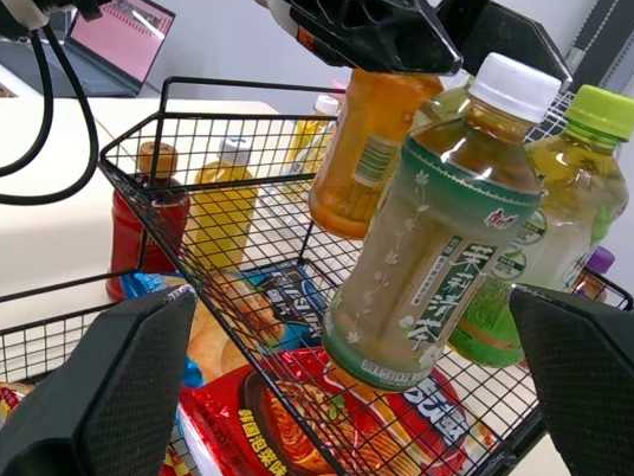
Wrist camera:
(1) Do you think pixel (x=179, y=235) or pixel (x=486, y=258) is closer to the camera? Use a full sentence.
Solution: Of pixel (x=179, y=235) and pixel (x=486, y=258), nearest the camera position is pixel (x=486, y=258).
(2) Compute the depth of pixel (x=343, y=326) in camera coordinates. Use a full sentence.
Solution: Pixel (x=343, y=326) has a depth from the camera of 20.8 centimeters.
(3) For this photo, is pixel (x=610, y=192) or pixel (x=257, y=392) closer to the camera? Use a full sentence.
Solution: From the camera's viewpoint, the closer of pixel (x=610, y=192) and pixel (x=257, y=392) is pixel (x=610, y=192).
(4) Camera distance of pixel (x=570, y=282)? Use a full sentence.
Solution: Pixel (x=570, y=282) has a depth from the camera of 23.4 centimeters.
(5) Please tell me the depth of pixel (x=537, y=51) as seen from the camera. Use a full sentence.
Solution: Seen from the camera, pixel (x=537, y=51) lies at a depth of 18.4 centimeters.
